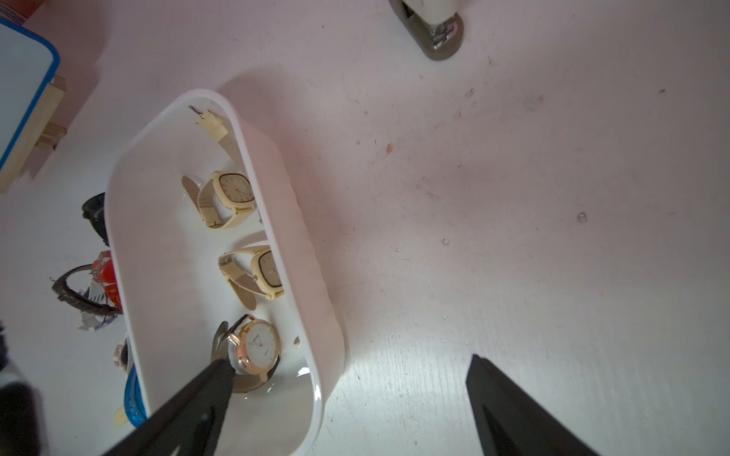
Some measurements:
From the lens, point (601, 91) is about 151 millimeters away.
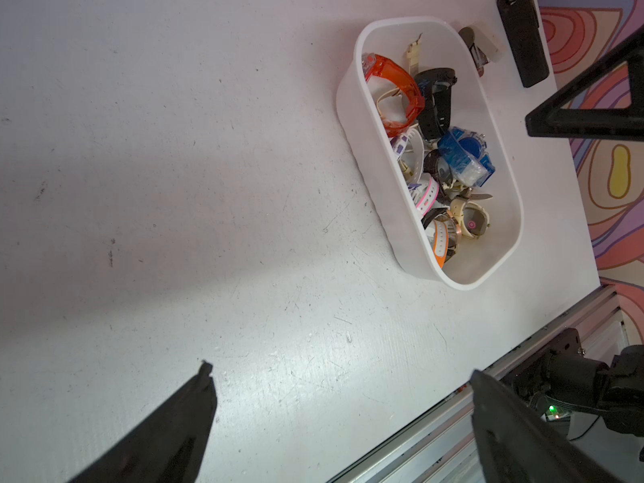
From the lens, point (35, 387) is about 174 millimeters away.
